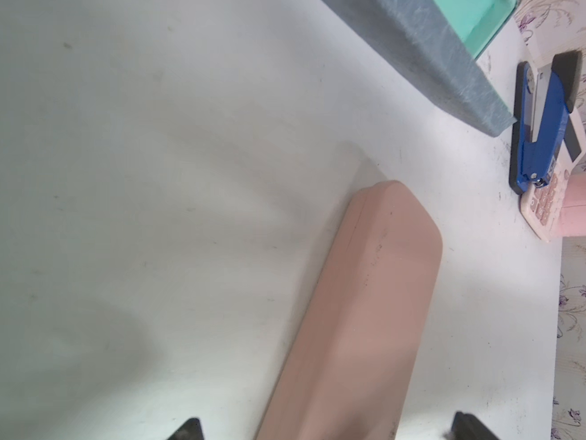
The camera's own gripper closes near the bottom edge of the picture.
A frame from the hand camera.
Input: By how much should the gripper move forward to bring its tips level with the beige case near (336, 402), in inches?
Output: 1.3
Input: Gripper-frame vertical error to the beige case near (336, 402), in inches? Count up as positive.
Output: -1.1
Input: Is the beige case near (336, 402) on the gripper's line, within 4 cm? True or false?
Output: true
